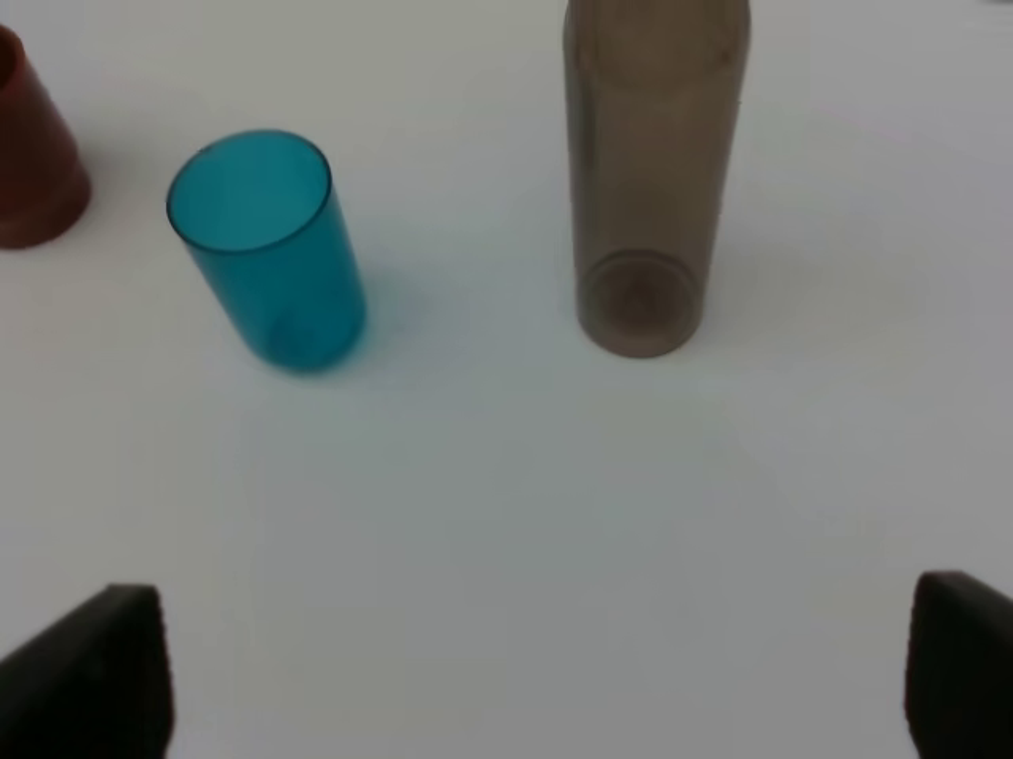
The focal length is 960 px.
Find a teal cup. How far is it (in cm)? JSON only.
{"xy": [271, 252], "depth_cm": 38.4}
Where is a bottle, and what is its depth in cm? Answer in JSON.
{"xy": [648, 176], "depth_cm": 35.1}
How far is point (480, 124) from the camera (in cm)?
53.5
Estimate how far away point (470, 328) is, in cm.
46.7
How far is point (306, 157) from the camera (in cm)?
41.1
